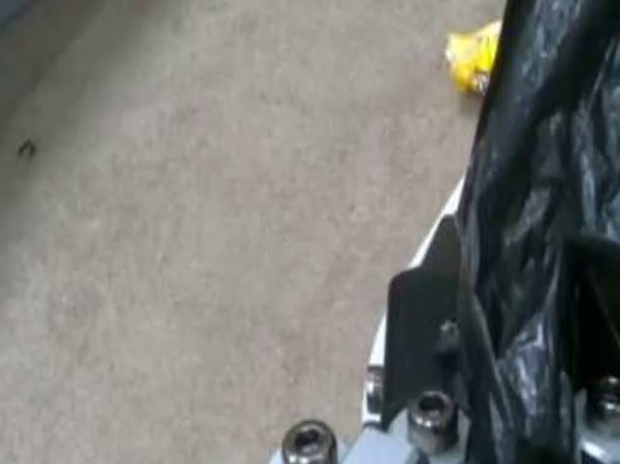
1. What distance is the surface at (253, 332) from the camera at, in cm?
45.9 centimetres
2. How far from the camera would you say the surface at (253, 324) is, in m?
0.462 metres
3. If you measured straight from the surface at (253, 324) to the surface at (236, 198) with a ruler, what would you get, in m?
0.086 metres
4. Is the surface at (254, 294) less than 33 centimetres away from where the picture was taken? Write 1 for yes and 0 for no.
0
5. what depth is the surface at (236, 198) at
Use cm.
50.5 centimetres
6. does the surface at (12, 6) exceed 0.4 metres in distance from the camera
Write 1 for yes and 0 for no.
1
